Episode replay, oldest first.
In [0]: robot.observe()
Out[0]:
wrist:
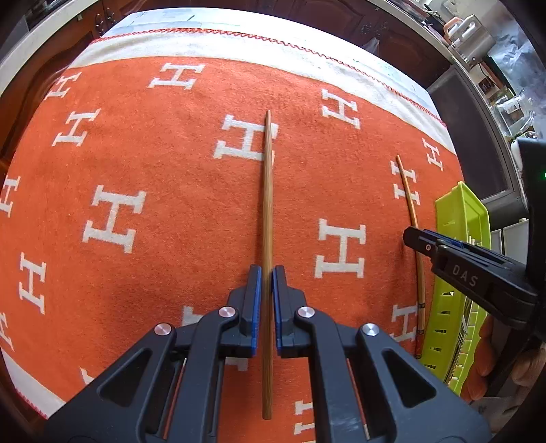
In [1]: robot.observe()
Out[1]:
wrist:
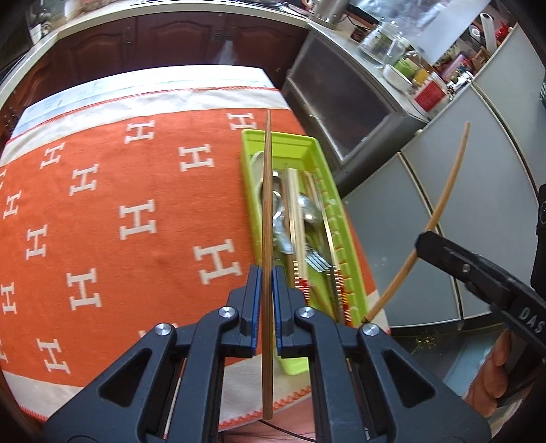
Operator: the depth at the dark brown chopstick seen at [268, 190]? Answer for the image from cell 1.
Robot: Depth: 5.7 inches.
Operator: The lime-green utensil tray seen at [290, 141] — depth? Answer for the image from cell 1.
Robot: Around 12.1 inches.
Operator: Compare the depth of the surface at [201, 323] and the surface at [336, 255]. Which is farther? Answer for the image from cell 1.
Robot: That's the surface at [336, 255].
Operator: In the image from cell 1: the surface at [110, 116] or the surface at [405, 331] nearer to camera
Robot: I'd say the surface at [110, 116].
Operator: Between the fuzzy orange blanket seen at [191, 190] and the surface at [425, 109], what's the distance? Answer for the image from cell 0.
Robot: About 16.2 inches.
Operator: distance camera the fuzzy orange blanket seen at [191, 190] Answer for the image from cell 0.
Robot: 5.5 inches from the camera.
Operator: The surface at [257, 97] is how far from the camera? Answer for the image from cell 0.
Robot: I'd estimate 6.9 inches.
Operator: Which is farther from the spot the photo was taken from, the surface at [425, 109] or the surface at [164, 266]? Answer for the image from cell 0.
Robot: The farther one is the surface at [425, 109].
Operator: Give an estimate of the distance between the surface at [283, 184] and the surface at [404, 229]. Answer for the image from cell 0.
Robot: It comes to 5.2 inches.
